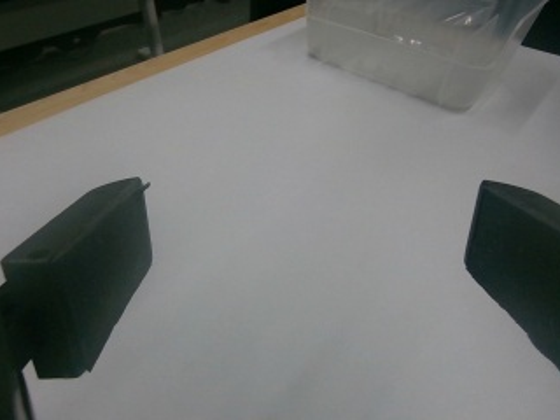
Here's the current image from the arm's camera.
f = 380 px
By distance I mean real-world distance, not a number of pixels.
The point at (483, 347) and the point at (41, 20) are 71 in apart.
Out of the point at (483, 347) and the point at (478, 53), closest to the camera is the point at (483, 347).
Looking at the point at (41, 20) and the point at (370, 396), what sits nearer the lens is the point at (370, 396).
Between the point at (193, 252) and the point at (244, 107), the greater distance from the camera belongs to the point at (244, 107).
Between the point at (244, 107) and the point at (251, 280), the distance is 8 in.
The real-world distance between the point at (370, 396) and the point at (478, 53) is approximately 13 in.
